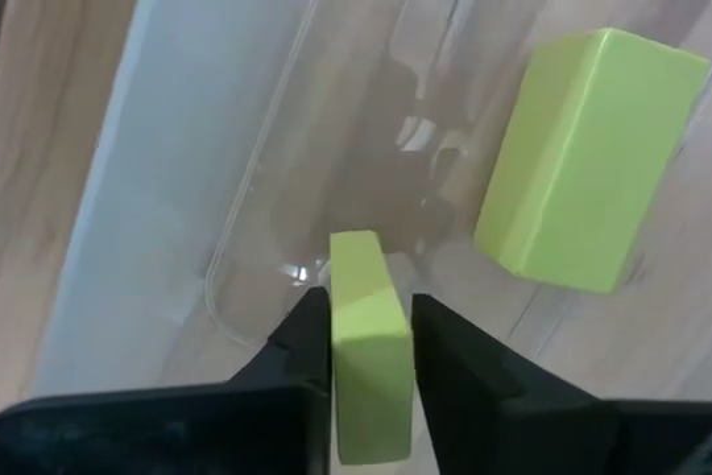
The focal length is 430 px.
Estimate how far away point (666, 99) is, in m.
0.098
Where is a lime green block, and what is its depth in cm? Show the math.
Position in the image: (611, 85)
Edge pixels: (537, 279), (631, 34)
Size in the image = sqrt((631 - 537)**2 + (279 - 34)**2) = 262 px
Physical size ~ 6.0 cm
Distance = focal length * physical size / size in the image = 430 * 6.0 / 262 = 9.8 cm
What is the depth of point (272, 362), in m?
0.066
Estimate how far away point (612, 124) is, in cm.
10.0
